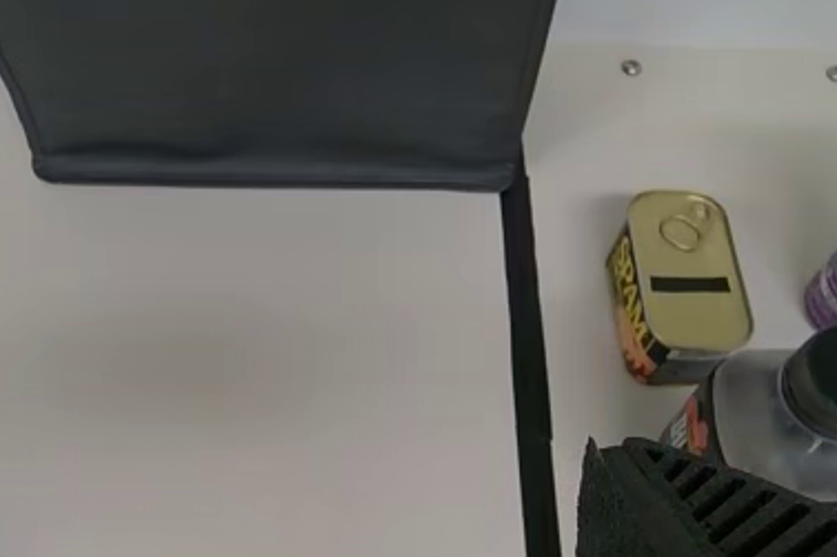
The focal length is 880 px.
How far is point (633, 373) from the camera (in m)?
0.495
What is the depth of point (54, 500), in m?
0.457
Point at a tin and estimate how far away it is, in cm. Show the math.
Pixel: (676, 276)
Edge pixels: (614, 297), (741, 275)
Size in the image = sqrt((741 - 614)**2 + (297 - 275)**2) = 129 px
True size ~ 6.7 cm
Distance from the camera = focal length * true size / size in the image = 880 * 6.7 / 129 = 45.7 cm
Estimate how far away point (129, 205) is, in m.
0.540
